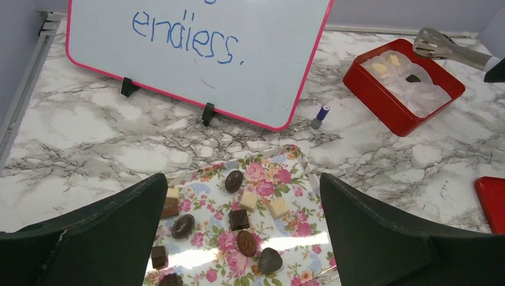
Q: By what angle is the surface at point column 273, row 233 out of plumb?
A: about 89°
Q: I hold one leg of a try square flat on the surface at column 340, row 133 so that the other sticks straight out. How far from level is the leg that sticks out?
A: about 90°
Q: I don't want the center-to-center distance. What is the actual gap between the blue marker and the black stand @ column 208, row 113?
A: about 7.1 inches
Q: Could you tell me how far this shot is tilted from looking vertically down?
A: about 32°
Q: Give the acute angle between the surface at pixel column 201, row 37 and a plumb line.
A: about 41°
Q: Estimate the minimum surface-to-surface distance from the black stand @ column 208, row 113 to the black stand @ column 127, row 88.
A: about 5.3 inches
